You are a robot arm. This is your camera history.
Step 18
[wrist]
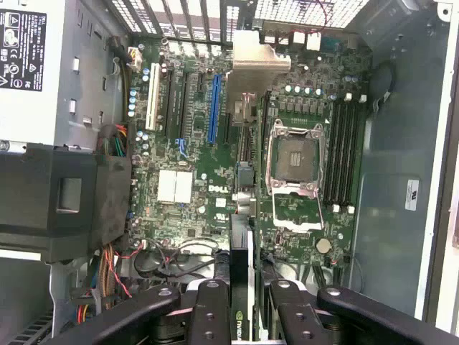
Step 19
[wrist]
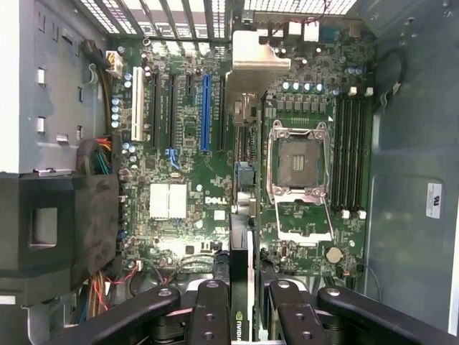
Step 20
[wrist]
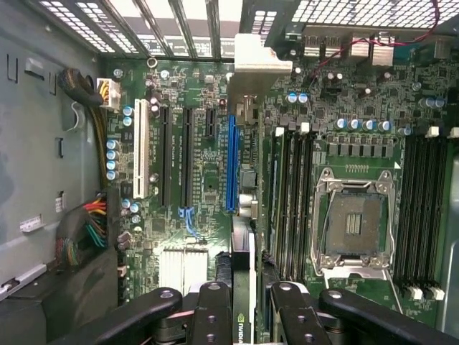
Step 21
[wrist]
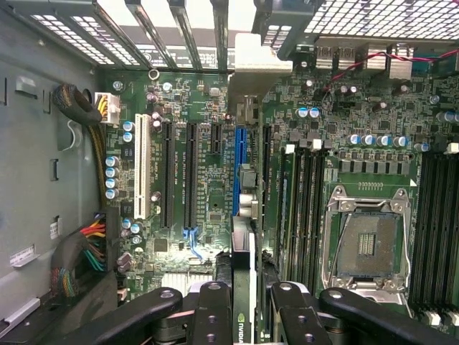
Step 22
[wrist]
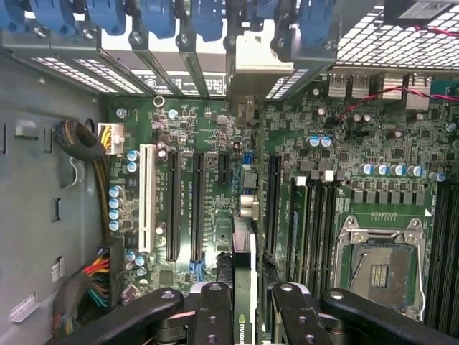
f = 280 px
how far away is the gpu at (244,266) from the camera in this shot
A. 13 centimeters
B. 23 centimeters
A. 13 centimeters
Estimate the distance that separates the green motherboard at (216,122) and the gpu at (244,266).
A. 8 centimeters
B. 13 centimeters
B. 13 centimeters
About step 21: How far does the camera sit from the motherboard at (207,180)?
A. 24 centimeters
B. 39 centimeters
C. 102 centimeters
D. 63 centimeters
A. 24 centimeters
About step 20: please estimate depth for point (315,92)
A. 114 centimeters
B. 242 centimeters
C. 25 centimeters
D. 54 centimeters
C. 25 centimeters
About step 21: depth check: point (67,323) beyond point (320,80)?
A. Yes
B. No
B. No
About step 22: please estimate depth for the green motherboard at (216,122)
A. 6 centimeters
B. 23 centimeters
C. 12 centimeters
B. 23 centimeters
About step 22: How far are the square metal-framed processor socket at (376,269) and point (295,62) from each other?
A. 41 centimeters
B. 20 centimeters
B. 20 centimeters
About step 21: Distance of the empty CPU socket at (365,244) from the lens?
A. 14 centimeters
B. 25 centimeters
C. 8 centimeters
B. 25 centimeters
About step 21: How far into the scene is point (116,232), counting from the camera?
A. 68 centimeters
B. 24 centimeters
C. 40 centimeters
B. 24 centimeters
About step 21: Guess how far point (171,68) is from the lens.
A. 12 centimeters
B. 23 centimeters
B. 23 centimeters
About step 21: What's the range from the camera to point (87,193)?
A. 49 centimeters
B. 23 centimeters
B. 23 centimeters
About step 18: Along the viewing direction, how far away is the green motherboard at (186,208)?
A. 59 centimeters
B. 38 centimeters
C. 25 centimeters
B. 38 centimeters
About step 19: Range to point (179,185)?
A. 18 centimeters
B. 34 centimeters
B. 34 centimeters
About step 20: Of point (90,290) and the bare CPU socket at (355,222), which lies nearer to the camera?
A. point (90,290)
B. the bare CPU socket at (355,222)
A. point (90,290)
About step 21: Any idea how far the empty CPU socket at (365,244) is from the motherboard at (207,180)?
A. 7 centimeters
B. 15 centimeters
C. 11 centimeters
B. 15 centimeters
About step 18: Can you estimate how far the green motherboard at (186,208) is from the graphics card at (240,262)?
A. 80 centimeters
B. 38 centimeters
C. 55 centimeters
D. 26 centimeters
D. 26 centimeters
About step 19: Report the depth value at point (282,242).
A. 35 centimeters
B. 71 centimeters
A. 35 centimeters
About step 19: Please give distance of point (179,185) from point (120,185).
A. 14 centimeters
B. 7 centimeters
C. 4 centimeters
B. 7 centimeters
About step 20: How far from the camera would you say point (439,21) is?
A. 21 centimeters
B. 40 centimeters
A. 21 centimeters
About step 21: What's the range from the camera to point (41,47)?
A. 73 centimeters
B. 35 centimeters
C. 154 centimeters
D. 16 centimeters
D. 16 centimeters
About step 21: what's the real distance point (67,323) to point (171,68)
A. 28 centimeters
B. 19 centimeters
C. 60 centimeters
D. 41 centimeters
B. 19 centimeters
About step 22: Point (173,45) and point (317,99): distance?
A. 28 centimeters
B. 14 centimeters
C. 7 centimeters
B. 14 centimeters
